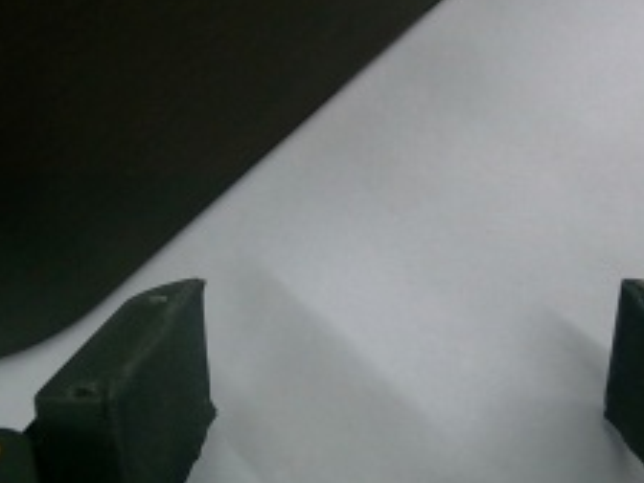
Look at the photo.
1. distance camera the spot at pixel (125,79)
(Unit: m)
About 0.103m
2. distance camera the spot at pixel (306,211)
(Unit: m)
About 0.132m
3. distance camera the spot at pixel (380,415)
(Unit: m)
About 0.108m
